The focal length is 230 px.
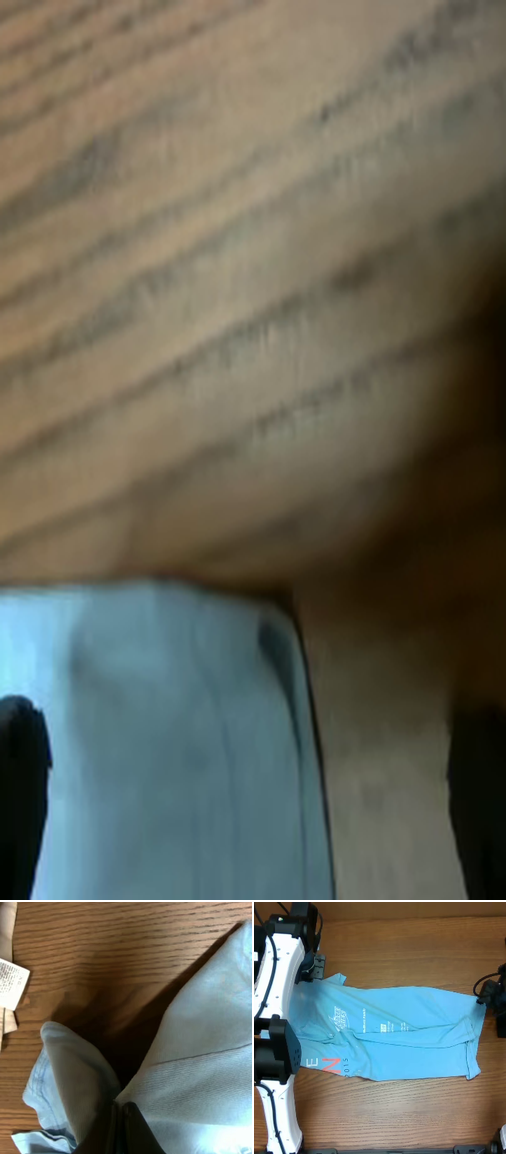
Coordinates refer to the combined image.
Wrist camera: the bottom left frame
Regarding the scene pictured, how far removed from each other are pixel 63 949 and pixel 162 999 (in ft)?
0.298

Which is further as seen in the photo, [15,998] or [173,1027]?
[15,998]

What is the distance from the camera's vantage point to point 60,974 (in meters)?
0.198

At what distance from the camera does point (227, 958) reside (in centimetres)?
16.3

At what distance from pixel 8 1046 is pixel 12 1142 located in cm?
12.3

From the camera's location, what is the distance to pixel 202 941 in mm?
174

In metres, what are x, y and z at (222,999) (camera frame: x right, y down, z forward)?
(0.069, -0.021, 0.168)

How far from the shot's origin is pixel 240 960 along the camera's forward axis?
6.44 inches

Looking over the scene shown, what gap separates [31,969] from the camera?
200mm

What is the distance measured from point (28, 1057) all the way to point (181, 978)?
161 millimetres

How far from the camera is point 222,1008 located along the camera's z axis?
16.9cm

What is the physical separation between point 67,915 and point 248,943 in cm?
13.7

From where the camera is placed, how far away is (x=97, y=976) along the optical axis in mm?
193

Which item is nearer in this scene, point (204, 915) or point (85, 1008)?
point (204, 915)

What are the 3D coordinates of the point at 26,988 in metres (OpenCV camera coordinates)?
(-0.089, -0.035, 0.206)

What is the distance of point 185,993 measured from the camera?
0.168 metres

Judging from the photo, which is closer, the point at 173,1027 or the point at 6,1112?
the point at 173,1027
